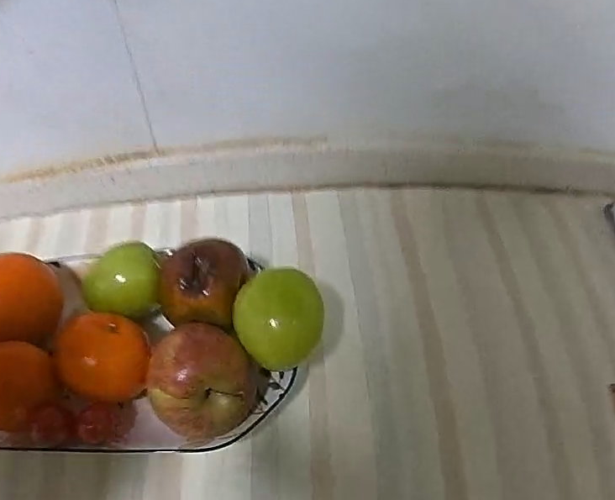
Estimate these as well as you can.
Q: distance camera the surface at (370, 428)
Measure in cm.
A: Around 31.7 centimetres
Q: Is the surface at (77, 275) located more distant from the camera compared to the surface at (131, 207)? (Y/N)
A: N
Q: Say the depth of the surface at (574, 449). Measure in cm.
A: Around 31.1 centimetres
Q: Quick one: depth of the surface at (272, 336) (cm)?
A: Around 28.4 centimetres
